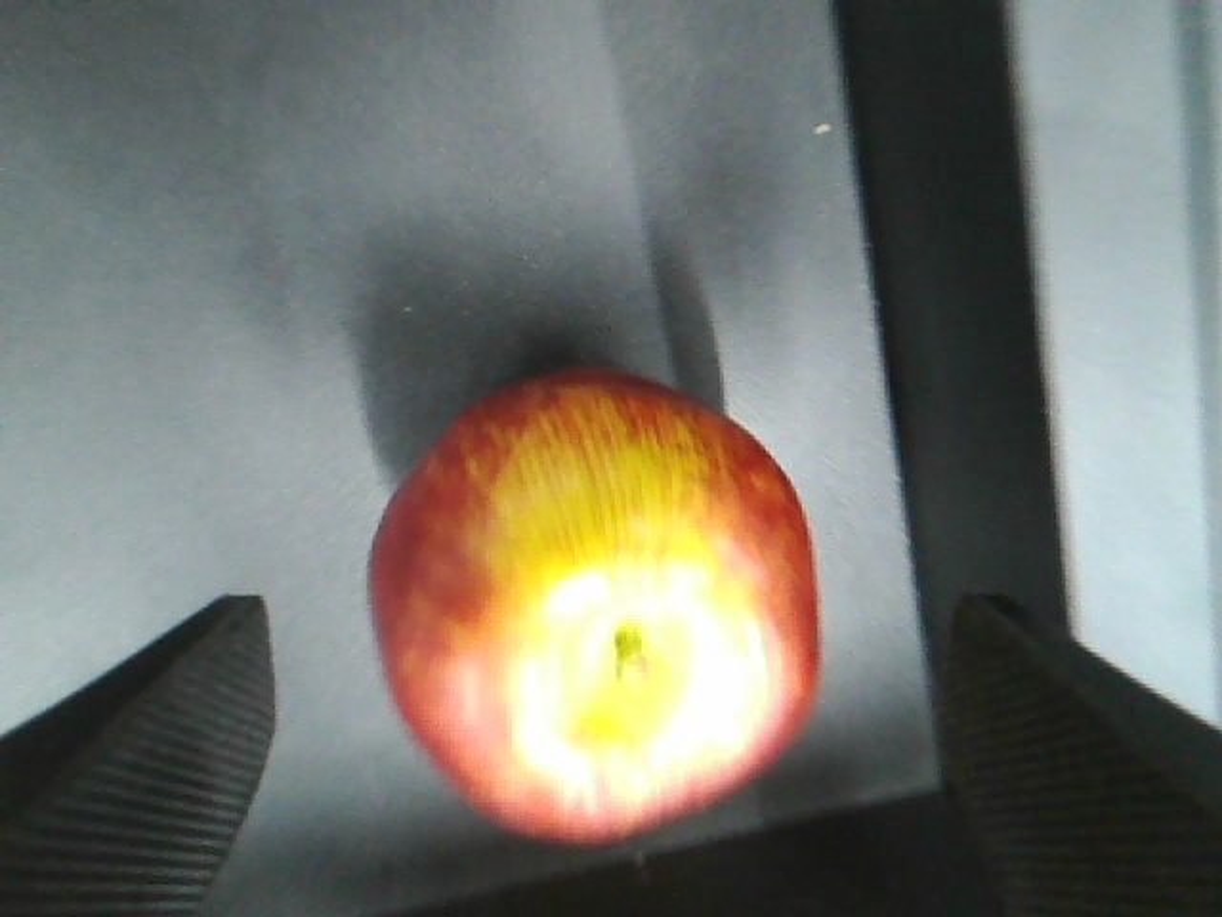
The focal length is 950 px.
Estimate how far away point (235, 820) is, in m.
0.11
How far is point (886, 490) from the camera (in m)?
0.21
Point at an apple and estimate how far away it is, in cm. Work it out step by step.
Location: (592, 564)
Edge pixels: (516, 385), (677, 814)
Apparent span = √((677 - 516)² + (814 - 385)²) = 458 px
Real span ≈ 7.2 cm
Depth = focal length × real span / apparent span = 950 × 7.2 / 458 = 14.9 cm
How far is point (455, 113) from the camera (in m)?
0.18
